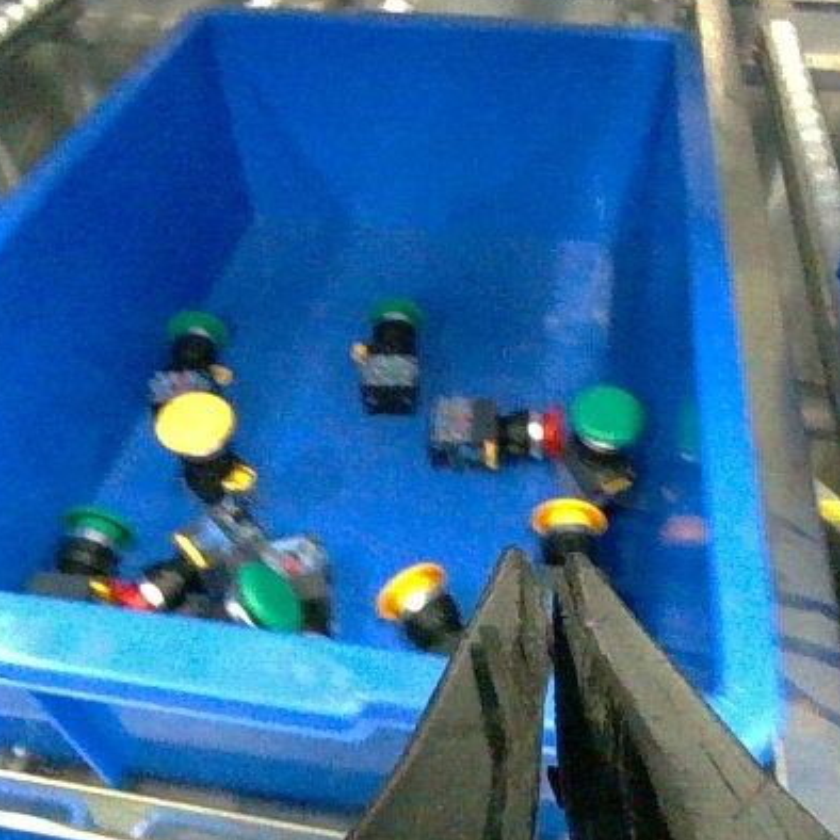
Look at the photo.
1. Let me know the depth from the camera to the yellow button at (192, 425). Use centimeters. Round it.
47 cm
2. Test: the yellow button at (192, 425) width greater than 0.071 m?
no
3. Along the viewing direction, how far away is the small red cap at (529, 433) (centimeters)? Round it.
49 cm
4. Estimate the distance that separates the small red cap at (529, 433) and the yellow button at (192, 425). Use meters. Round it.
0.19 m
